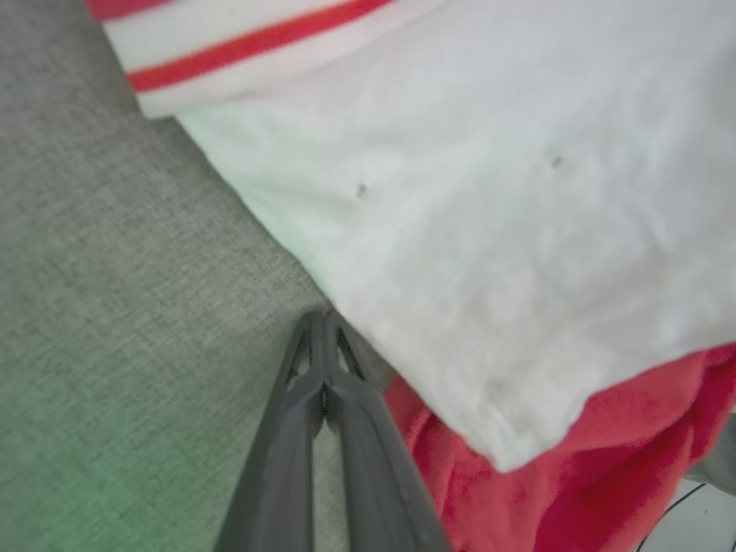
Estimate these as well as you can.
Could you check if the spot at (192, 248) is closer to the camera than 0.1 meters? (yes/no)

Yes

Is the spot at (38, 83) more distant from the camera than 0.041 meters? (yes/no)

Yes

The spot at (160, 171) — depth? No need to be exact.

Roughly 0.08 meters

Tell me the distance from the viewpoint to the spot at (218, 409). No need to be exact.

Roughly 0.09 meters

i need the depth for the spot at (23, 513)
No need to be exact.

Roughly 0.08 meters

